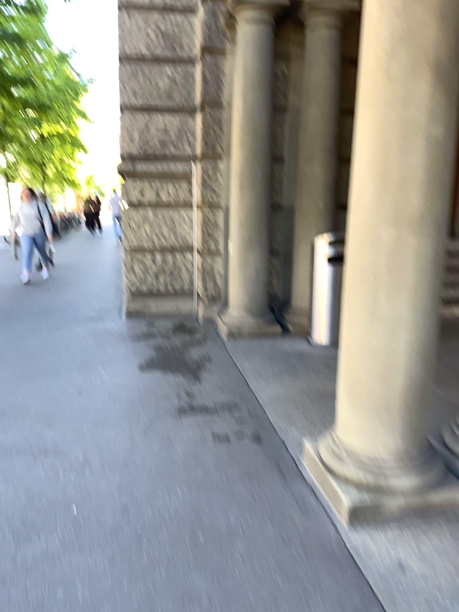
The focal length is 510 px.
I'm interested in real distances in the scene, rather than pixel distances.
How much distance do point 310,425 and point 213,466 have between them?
0.77 meters

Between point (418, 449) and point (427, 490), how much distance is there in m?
0.17

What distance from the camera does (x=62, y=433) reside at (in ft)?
10.2

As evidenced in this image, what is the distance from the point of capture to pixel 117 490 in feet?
8.14

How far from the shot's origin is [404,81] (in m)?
1.97

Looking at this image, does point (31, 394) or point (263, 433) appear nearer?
point (263, 433)

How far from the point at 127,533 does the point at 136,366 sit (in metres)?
2.22

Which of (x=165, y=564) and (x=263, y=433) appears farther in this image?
(x=263, y=433)

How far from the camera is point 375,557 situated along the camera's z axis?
2.02m

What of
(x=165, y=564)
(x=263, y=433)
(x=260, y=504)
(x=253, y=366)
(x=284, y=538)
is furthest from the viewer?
(x=253, y=366)

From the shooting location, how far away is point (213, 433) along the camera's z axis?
3102mm

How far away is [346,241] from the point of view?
2.21 metres

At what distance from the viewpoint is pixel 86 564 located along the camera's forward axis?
6.51 feet

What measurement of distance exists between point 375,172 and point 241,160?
2959 mm

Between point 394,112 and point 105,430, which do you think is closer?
point 394,112

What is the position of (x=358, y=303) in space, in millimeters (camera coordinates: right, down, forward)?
(551, -2, 2199)

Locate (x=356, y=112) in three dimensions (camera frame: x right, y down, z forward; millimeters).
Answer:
(520, -794, 2117)

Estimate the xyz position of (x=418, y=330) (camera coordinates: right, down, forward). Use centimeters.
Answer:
(79, 11, 215)

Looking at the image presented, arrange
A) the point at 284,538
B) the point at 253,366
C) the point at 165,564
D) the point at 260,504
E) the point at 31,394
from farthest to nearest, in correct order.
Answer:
the point at 253,366 > the point at 31,394 > the point at 260,504 > the point at 284,538 > the point at 165,564

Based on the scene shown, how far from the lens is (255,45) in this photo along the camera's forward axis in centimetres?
469

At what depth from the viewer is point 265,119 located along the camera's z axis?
15.9 ft

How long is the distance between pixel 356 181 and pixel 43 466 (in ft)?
6.96

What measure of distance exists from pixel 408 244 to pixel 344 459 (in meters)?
1.01
